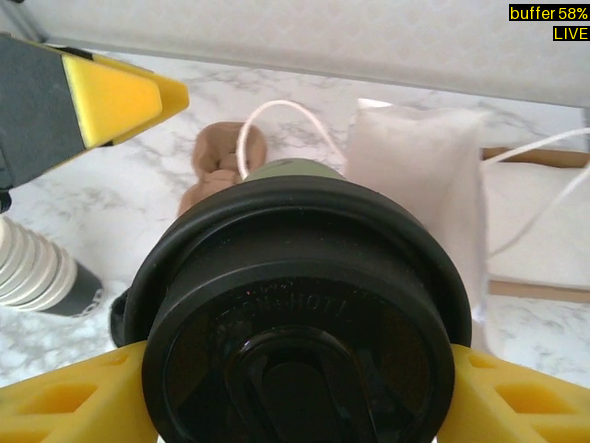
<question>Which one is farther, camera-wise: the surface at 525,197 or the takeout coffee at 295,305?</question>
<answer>The surface at 525,197, I'd say.</answer>
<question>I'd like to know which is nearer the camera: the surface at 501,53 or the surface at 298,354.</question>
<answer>The nearer one is the surface at 298,354.</answer>
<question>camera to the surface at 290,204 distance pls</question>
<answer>Roughly 7.8 cm from the viewpoint.</answer>
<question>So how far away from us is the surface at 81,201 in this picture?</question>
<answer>About 61.6 cm.</answer>
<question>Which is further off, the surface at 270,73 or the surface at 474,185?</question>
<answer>The surface at 270,73, by depth.</answer>
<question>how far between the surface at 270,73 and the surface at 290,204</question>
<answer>Roughly 70.4 cm.</answer>
